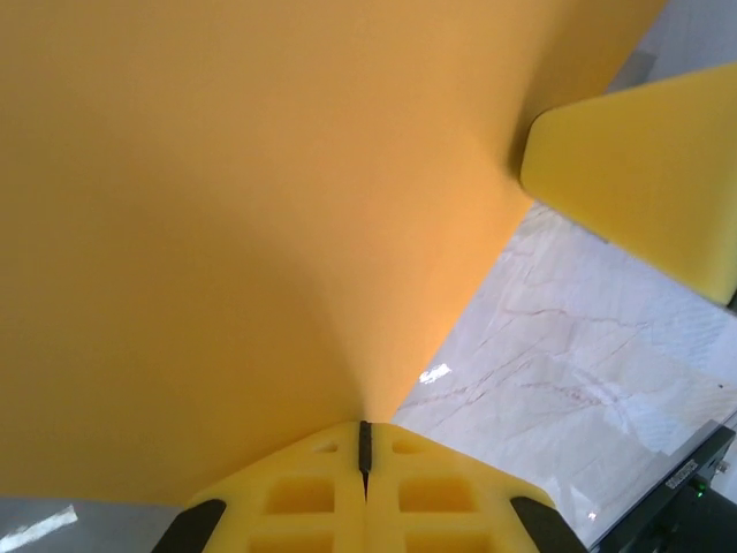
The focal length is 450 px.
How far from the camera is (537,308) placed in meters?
0.12

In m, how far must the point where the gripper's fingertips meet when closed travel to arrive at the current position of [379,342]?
0.02

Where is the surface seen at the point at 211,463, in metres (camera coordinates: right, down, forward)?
(-0.025, 0.031, 0.076)

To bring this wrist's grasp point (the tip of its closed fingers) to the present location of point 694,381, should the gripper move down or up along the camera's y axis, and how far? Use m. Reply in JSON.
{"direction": "down", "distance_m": 0.025}

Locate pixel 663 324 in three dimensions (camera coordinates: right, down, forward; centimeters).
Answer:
(12.5, 1.9, 18.6)

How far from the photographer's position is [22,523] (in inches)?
2.38

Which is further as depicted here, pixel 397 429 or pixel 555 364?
pixel 555 364

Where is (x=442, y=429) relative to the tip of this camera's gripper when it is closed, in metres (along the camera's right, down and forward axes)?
(0.019, 0.003, 0.020)

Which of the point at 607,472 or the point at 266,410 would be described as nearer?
the point at 266,410

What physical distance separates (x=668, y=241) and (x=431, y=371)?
5.2cm

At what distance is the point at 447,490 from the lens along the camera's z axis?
0.231 ft

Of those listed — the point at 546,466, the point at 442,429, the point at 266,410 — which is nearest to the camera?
the point at 266,410

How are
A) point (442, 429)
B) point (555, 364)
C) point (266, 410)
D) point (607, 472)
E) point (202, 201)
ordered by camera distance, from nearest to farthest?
point (202, 201) < point (266, 410) < point (442, 429) < point (555, 364) < point (607, 472)

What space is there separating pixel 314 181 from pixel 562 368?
11.1 cm

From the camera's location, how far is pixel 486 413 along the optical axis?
0.406 ft

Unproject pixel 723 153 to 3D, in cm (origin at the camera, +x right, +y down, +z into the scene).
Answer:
(4.9, -1.7, 6.1)

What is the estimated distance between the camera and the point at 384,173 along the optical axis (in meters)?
0.07

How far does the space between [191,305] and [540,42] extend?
2.95 inches

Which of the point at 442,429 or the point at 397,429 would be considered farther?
the point at 442,429

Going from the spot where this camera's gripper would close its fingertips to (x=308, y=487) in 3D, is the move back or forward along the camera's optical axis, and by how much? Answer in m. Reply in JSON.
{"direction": "back", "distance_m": 0.022}

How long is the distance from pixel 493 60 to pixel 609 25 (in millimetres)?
34

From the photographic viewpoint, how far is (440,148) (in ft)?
0.25

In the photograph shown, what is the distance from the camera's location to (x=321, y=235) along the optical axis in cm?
7.0

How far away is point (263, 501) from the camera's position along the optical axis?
6.4 centimetres

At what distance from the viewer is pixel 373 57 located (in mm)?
63

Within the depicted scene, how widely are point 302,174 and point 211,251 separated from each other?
0.054ft

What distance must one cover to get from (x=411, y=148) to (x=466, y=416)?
0.246 ft
